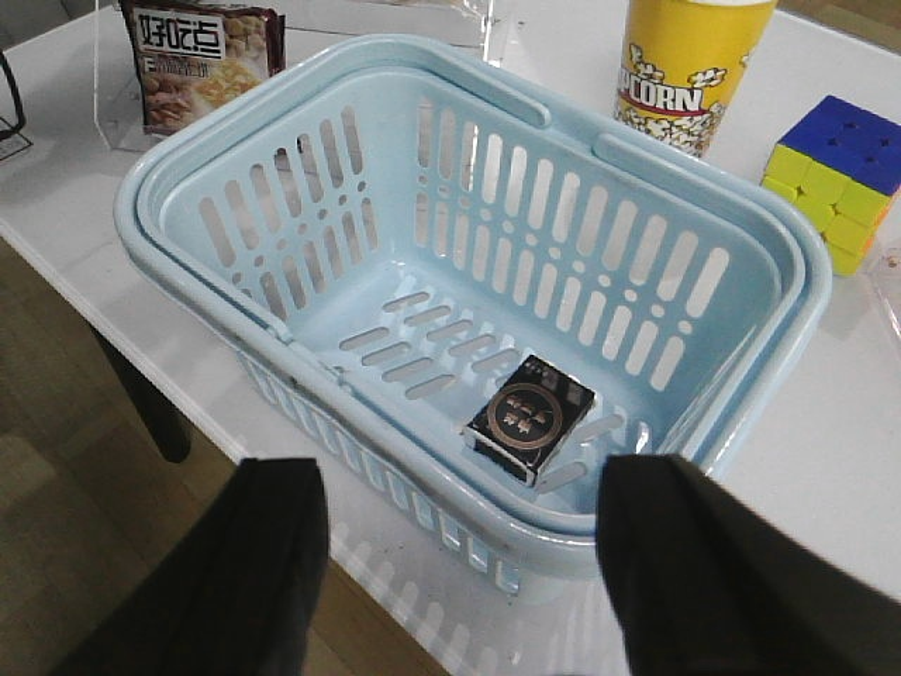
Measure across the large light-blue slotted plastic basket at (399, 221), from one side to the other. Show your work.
Physical size ~ 26.4 cm
Opposite edges: (323, 448), (591, 114)
Size in the image = sqrt((591 - 323)**2 + (448 - 114)**2) = 428 px
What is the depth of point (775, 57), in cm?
76.1
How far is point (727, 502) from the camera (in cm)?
9.3
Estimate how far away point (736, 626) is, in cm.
7.6
